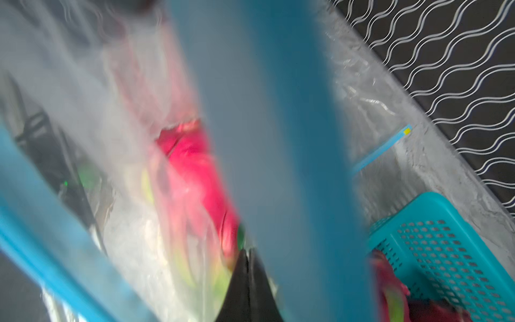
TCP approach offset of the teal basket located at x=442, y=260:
13.2 centimetres.
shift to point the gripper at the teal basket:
Right 31.1 centimetres / down 18.2 centimetres.
